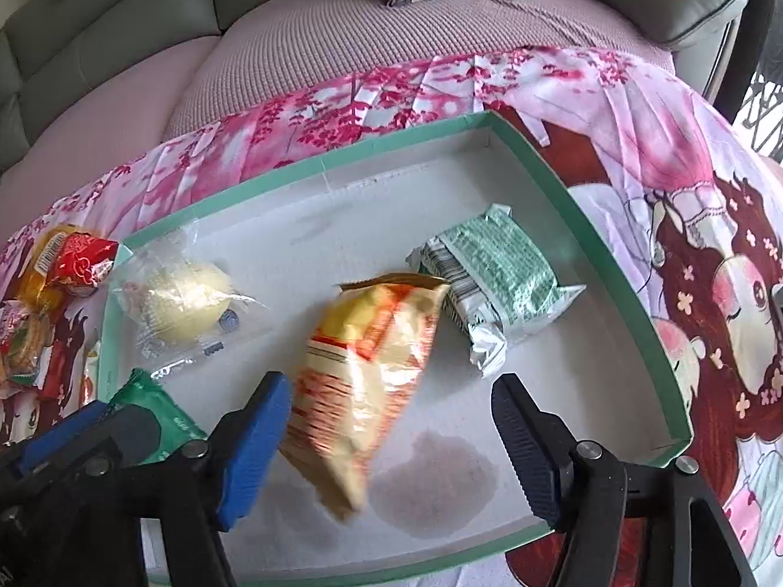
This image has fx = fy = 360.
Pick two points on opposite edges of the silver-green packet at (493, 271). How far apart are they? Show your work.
Actual size ≈ 6.6 cm
Endpoints: (455, 225), (541, 328)
Apparent size = √((541 - 455)² + (328 - 225)²) = 134 px
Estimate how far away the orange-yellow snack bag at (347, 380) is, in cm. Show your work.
Actual size ≈ 4.5 cm
Endpoints: (304, 361), (405, 406)
Apparent size = √((405 - 304)² + (406 - 361)²) = 111 px
Distance = focal length × actual size / apparent size = 360 × 4.5 / 111 = 14.6 cm
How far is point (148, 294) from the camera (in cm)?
16.7
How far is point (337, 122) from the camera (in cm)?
28.6
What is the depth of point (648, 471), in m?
0.065
